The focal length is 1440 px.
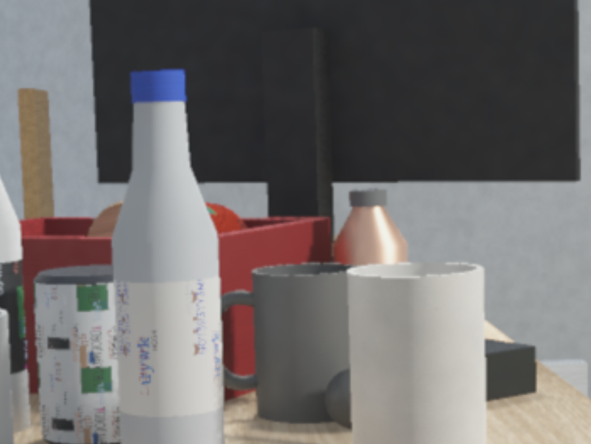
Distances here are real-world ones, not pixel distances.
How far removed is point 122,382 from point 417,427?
6.58 inches

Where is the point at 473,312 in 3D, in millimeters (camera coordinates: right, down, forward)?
(98, 50, 800)

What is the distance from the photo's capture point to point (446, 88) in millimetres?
1217

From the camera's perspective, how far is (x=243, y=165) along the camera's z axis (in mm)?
1345

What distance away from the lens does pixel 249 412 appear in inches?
39.20

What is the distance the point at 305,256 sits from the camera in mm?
1144

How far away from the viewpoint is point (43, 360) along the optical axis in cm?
90.1

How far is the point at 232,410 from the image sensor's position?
1.003 m

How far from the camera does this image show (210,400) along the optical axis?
0.805m

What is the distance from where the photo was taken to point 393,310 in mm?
788

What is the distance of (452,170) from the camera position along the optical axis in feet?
4.001

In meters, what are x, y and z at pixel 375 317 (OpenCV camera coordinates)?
(0.044, 0.053, 0.795)

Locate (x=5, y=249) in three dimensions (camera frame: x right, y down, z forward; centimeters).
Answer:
(-19.1, 1.8, 94.1)
